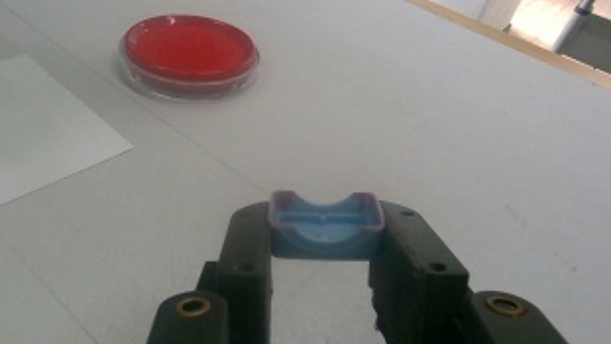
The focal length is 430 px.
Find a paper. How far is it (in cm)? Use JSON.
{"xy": [34, 136], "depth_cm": 19.5}
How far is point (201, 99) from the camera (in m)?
0.235
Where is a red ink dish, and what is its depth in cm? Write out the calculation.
Location: (191, 56)
Endpoints: (124, 57), (258, 57)
Size in the image = 258 - 124 = 134 px
True size ~ 7.4 cm
Distance = focal length * true size / size in the image = 430 * 7.4 / 134 = 23.7 cm
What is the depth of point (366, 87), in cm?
27.5
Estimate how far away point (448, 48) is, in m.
0.340
